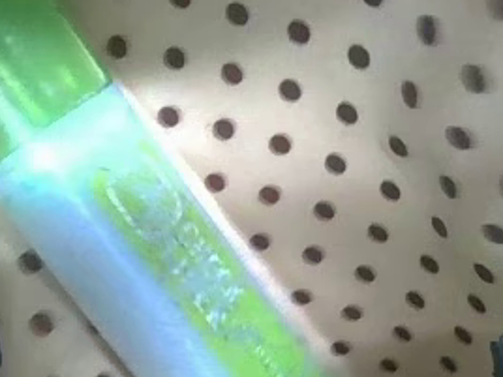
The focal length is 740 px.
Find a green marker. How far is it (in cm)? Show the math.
Location: (111, 222)
Endpoints: (52, 271), (178, 170)
Size in pixels = √((178 - 52)² + (271 - 170)²) = 161 px
True size ≈ 2.3 cm
Distance from the camera = focal length · true size / size in pixels = 740 · 2.3 / 161 = 10.6 cm
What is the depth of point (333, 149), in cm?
11.6
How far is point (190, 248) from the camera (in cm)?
10.5
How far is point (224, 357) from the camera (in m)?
0.108
